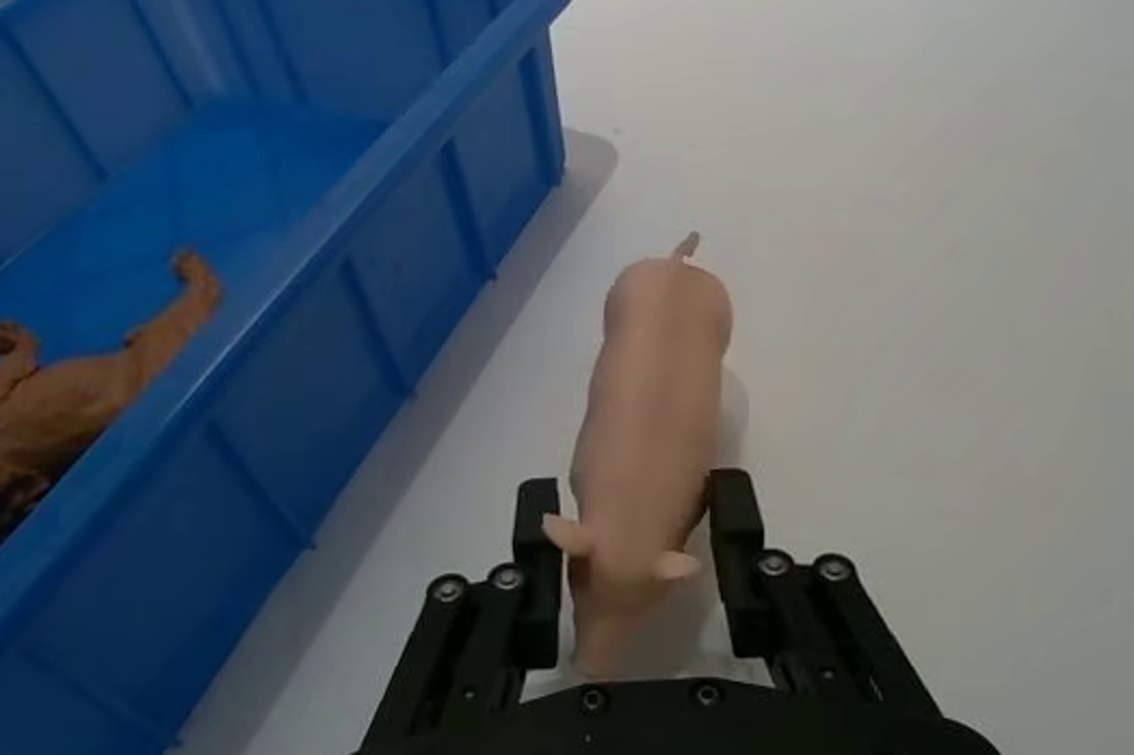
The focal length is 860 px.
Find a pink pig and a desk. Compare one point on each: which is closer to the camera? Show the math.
Pink pig: at (656, 386), depth ≈ 17.9 cm
Desk: at (961, 91), depth ≈ 31.2 cm
Comparison: 17.9 < 31.2
Answer: pink pig
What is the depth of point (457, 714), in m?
0.120
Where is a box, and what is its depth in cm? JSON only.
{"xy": [453, 191], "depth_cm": 22.8}
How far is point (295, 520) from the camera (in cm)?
19.7
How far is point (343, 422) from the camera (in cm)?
20.7
